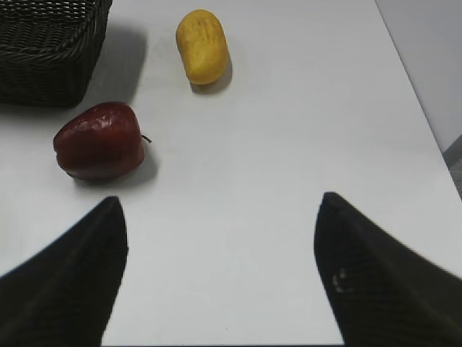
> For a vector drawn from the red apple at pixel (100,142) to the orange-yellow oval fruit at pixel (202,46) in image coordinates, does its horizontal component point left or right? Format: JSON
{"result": "right"}
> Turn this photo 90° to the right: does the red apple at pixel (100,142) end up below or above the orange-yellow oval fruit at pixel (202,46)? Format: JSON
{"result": "above"}
